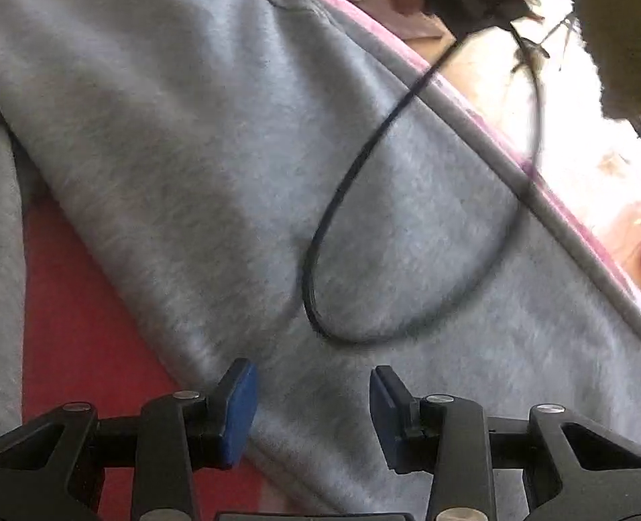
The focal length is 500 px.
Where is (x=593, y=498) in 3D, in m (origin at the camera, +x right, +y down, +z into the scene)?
(0.042, 0.037, 0.063)

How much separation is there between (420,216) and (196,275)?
0.333 ft

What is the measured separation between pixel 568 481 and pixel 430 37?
5.471 ft

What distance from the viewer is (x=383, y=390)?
0.417 ft

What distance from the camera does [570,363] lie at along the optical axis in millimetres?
205

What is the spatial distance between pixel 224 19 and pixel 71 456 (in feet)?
0.776

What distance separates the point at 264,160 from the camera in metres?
0.198

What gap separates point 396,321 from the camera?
0.188 meters

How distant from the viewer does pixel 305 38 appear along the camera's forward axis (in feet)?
0.853

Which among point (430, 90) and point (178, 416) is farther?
point (430, 90)

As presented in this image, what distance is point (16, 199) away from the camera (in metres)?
0.156

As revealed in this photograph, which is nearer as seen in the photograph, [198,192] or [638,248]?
[198,192]

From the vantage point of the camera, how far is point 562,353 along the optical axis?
206 mm

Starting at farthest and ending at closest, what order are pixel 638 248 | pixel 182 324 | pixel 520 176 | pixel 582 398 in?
pixel 638 248 → pixel 520 176 → pixel 582 398 → pixel 182 324

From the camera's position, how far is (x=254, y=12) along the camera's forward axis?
26.2 centimetres

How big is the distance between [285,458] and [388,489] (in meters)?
0.036

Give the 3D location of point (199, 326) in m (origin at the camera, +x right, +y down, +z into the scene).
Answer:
(-0.040, 0.022, 0.161)
